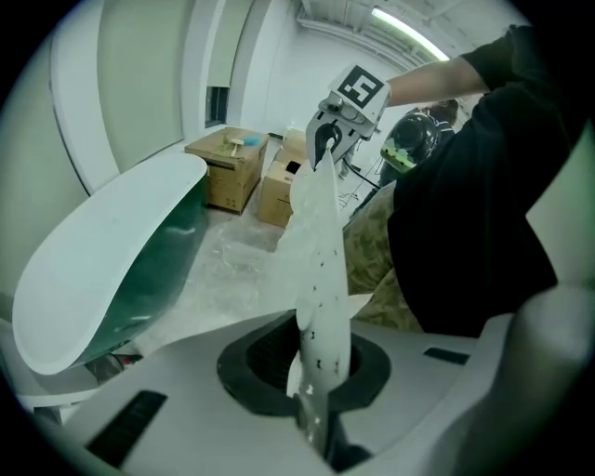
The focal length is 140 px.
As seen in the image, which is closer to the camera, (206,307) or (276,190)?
(206,307)

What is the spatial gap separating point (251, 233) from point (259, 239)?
8.8 centimetres

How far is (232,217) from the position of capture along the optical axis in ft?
3.925

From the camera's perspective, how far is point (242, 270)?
3.071ft

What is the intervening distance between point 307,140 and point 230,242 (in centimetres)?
99.5

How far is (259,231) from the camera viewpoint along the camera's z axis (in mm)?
1192

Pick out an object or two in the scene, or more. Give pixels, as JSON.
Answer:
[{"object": "thin translucent white bath mat", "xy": [320, 271]}]

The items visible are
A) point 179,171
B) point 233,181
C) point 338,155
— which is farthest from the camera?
point 233,181

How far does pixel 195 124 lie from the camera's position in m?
0.944

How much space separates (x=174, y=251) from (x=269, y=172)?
780 mm

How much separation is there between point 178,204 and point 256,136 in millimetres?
1084

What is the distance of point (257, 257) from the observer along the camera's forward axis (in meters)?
1.038

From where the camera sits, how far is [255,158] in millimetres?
1000

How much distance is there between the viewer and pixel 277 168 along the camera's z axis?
39.77 inches

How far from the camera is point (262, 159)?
52.81 inches

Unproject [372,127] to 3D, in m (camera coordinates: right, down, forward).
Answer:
(0.127, -0.185, 0.181)

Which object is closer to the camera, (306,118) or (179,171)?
(179,171)

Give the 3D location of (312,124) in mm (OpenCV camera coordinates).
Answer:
(30, -211, 216)
